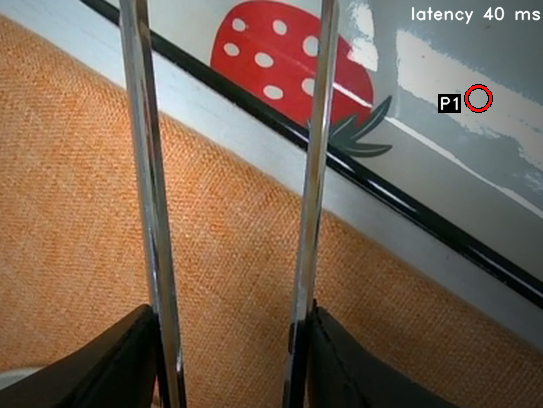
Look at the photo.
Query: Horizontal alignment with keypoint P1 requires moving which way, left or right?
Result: Relative to the gripper, keypoint P1 is on the right.
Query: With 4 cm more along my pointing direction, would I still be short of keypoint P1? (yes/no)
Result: yes
